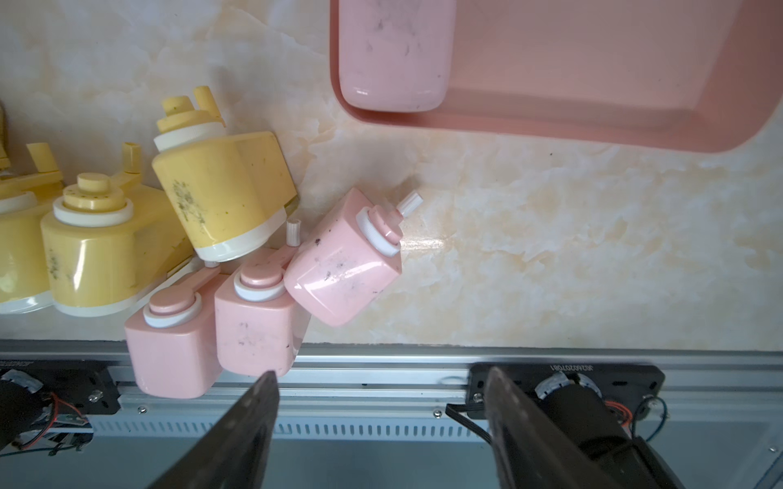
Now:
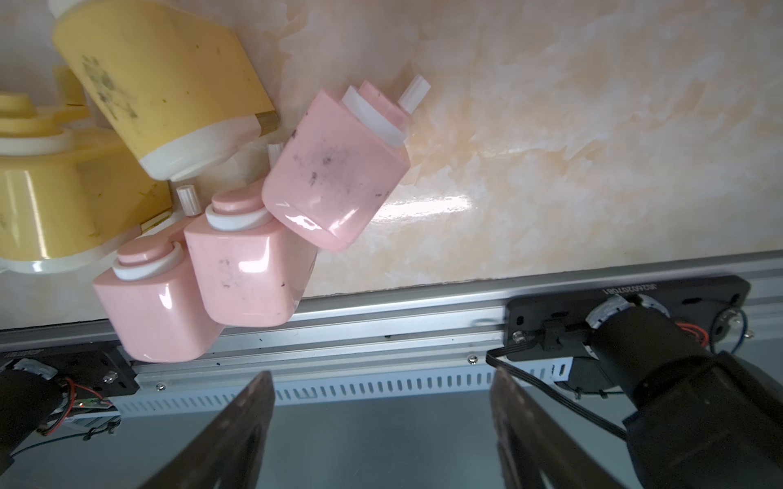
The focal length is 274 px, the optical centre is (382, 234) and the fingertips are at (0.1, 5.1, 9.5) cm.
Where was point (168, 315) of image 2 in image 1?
[184, 360]
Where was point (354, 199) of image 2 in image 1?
[356, 293]
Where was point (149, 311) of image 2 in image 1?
[168, 355]
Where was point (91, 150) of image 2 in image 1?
[145, 216]
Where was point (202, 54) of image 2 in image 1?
[255, 169]
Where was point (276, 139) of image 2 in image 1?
[294, 218]
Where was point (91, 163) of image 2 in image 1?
[144, 229]
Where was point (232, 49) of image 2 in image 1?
[273, 155]
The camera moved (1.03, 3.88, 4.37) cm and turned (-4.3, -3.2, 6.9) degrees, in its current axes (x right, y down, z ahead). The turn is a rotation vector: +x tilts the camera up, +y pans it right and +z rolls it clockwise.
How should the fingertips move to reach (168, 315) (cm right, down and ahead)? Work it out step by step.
In image 1: (184, 360)
Lens distortion: small
Without the rotation = (184, 360) rotated by (4.3, 3.2, -6.9) degrees = (226, 352)
Shift in x = 226 − 168 = 58 px
Pixels from centre = 226 − 382 = -156 px
Depth = (focal length × move right − pixels from centre × move ahead) / shift = (274 × 1.03 − (-156) × 4.37) / 58 = (282.22 − (-681.72)) / 58 = 963.94 / 58 = 16.6 cm
Right of the camera ≈ -13.0 cm
Down from the camera ≈ 4.6 cm
From the fingertips = (right, down, depth) − fingertips = (-13.0, 4.6, 16.6) − (0.1, 5.1, 9.5) = (-13.1, -0.5, 7.1) cm
If I closed now, would that point be between the fingertips? no
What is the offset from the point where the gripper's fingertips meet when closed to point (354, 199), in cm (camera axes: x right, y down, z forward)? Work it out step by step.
In image 1: (356, 293)
Lens distortion: small, but non-square pixels can throw off triangulation
Depth by eye ≈ 13.4 cm
Right of the camera = (x − centre x) × depth / focal length = (354 − 382) × 13.4 / 274 = -1.4 cm
Down from the camera = (y − centre y) × depth / focal length = (199 − 234) × 13.4 / 274 = -1.7 cm
From the fingertips = (right, down, depth) − fingertips = (-1.4, -1.7, 13.4) − (0.1, 5.1, 9.5) = (-1.5, -6.8, 3.9) cm
If I closed now, would that point be between the fingertips? no
